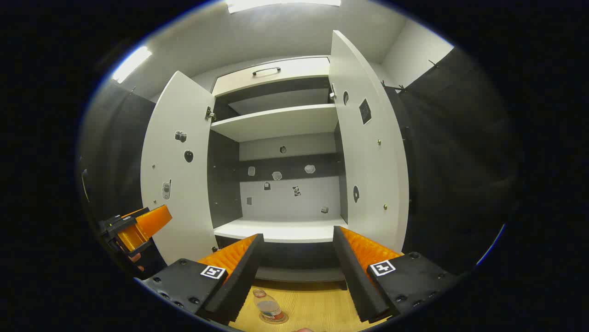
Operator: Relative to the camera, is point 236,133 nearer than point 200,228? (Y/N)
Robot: N.
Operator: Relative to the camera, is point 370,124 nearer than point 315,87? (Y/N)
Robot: Y.
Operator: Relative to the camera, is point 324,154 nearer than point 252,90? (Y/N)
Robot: N.
